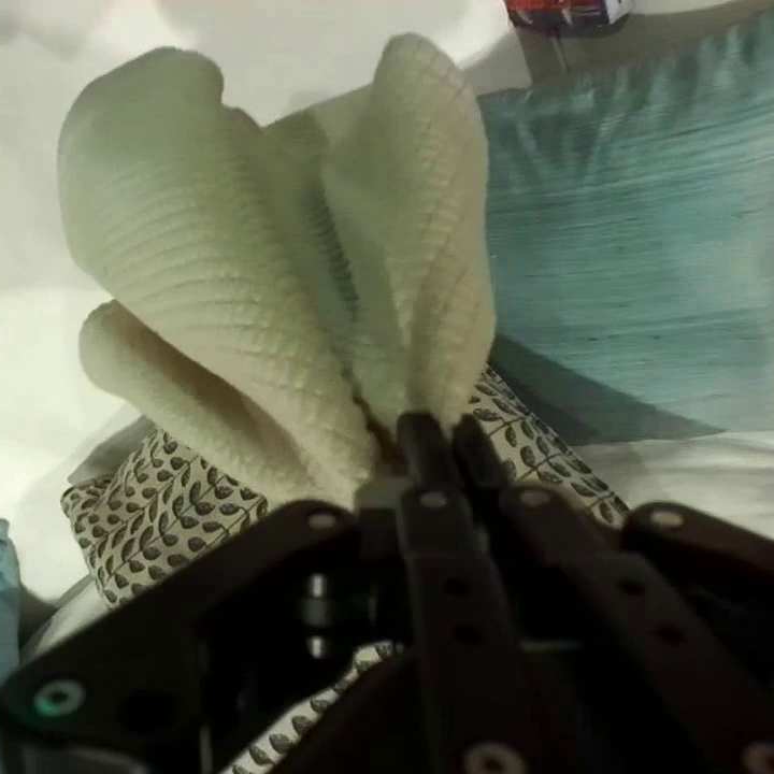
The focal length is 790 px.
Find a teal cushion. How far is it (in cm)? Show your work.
Location: (673, 340)
Edge pixels: (671, 51), (688, 436)
Apparent size = √((688 − 671)² + (436 − 51)²) = 385 px
True size ≈ 29.2 cm
Depth = focal length × true size / apparent size = 790 × 29.2 / 385 = 59.9 cm
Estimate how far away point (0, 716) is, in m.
0.082
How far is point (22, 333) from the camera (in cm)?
75.7
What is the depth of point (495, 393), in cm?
62.4
